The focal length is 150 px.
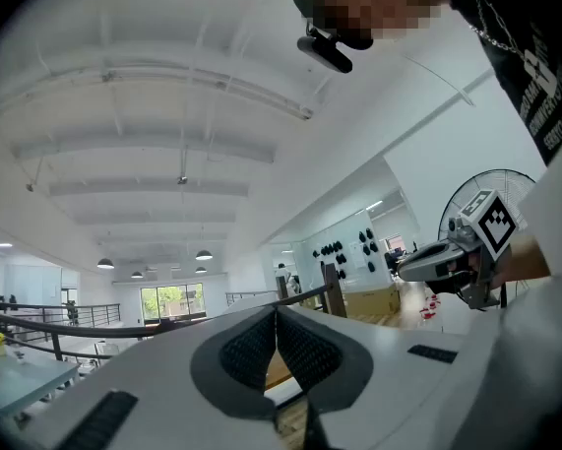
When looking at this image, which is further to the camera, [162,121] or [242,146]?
[242,146]

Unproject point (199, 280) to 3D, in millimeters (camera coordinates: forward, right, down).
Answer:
(5396, -3368, 2263)

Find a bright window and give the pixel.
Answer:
(165, 300)

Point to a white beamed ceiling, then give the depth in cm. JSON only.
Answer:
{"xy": [154, 141], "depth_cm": 176.9}

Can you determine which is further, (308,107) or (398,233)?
(398,233)

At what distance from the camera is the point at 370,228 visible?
3.191 metres

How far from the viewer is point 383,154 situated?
1350mm

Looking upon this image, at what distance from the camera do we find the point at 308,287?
4535mm

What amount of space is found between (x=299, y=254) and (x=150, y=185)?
466.1 cm

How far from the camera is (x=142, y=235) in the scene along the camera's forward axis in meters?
4.087

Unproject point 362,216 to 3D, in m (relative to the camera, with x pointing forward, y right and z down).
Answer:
(3.360, 1.962, -0.228)

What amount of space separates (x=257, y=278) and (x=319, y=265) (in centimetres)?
194.2

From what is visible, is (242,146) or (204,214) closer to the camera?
(242,146)

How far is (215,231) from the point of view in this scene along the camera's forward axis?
5.631 m

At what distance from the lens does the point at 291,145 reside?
2.537 m

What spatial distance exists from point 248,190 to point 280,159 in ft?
5.053

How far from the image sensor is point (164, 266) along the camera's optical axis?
496.7 centimetres

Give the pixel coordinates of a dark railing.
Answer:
[45,320]

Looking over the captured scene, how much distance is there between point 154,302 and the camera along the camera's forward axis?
453.2 centimetres

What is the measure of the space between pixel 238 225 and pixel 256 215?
4.524 ft
